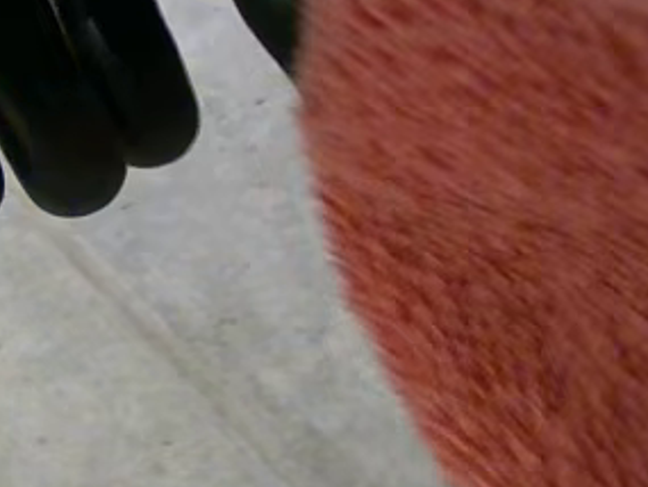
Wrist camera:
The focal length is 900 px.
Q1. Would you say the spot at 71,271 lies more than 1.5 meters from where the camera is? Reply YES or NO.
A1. NO

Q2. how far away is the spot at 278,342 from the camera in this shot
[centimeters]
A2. approximately 76 centimeters

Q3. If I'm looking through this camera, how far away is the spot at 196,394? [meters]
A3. approximately 0.73 meters

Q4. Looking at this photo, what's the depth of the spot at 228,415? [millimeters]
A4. approximately 722 millimeters

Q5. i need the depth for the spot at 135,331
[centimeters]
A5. approximately 75 centimeters

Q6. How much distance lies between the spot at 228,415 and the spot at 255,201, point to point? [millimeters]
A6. approximately 202 millimeters

